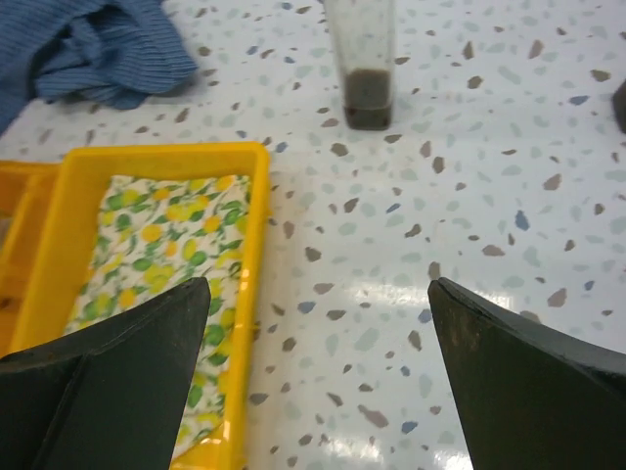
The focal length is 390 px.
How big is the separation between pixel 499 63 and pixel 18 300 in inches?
23.53

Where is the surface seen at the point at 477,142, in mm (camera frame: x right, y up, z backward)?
(173, 108, -422)

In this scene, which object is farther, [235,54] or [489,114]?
[235,54]

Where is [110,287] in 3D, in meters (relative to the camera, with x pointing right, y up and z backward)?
(-0.231, -0.051, -0.418)

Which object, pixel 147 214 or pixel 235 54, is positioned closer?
pixel 147 214

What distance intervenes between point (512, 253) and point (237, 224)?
28.2cm

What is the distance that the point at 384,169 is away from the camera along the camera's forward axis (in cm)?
43.2

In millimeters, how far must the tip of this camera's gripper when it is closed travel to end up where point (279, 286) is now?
271

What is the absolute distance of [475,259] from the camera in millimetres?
387

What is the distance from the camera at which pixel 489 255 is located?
0.386 metres

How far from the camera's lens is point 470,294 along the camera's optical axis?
12.2cm

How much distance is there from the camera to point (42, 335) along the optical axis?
0.401 meters

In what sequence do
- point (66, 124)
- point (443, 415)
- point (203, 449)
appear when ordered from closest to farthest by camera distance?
point (443, 415)
point (203, 449)
point (66, 124)

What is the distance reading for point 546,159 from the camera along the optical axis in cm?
40.3

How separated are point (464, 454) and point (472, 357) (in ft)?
0.971

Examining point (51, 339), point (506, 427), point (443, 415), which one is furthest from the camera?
point (51, 339)

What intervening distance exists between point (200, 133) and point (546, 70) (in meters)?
0.418

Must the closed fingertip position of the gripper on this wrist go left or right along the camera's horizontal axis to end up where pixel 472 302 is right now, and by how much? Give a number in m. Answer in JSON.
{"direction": "right", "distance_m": 0.047}

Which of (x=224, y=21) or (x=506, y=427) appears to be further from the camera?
(x=224, y=21)

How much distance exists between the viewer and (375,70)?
1.156 feet

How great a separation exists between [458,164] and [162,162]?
1.078 feet

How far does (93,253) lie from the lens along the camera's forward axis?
1.498ft

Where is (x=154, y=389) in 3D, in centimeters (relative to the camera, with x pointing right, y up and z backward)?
(-4.6, -4.1, -10.5)

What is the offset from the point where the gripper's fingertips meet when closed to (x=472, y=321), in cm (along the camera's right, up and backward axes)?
(4.4, -0.5, 4.2)

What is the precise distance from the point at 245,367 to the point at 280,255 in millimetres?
128

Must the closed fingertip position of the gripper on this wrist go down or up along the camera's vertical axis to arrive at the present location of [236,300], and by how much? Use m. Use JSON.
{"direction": "down", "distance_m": 0.039}

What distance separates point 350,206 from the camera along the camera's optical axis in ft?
1.400
